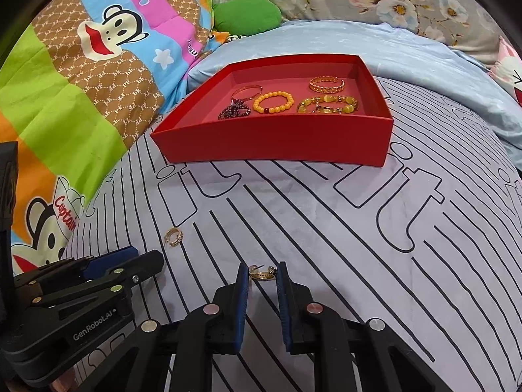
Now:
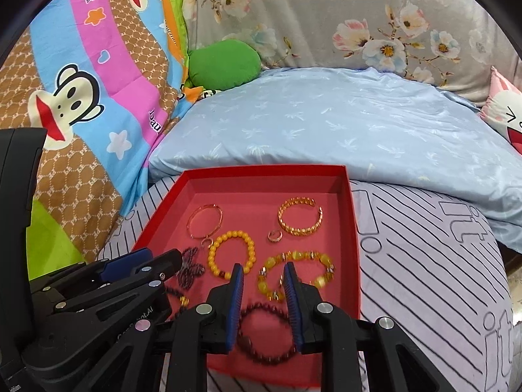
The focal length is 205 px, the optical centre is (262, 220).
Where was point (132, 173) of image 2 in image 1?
[173, 81]
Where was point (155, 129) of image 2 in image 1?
[193, 53]
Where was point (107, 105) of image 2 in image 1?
[151, 33]
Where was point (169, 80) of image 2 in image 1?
[201, 22]
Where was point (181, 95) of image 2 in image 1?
[211, 35]
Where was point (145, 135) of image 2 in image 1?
[184, 56]
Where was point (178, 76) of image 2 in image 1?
[208, 20]
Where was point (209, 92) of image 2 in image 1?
[235, 37]
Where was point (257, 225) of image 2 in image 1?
[293, 90]
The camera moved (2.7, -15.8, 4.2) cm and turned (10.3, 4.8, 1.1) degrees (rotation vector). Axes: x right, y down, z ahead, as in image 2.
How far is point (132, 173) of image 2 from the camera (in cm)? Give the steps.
Match in image 1: (173, 81)
Lens distortion: too large to triangulate
Depth by eye: about 36.3 cm
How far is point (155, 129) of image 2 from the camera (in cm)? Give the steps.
Match in image 1: (193, 53)
Lens distortion: too large to triangulate
Depth by eye: about 42.3 cm
